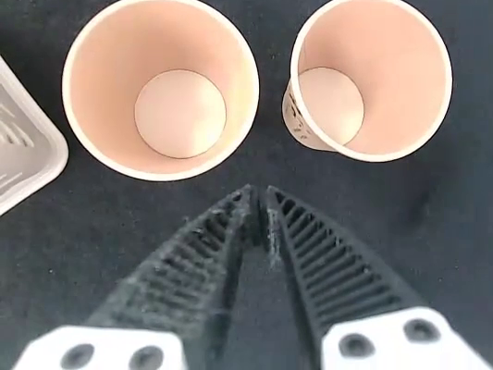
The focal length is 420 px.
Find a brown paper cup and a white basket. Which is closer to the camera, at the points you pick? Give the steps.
Brown paper cup: pixel (161, 83), depth ≈ 24.5 cm
White basket: pixel (33, 148), depth ≈ 19.8 cm
Compare the depths: 19.8 < 24.5
Closer to the camera: white basket
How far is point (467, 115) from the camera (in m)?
0.282
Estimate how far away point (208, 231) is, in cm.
11.0
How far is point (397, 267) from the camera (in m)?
0.269
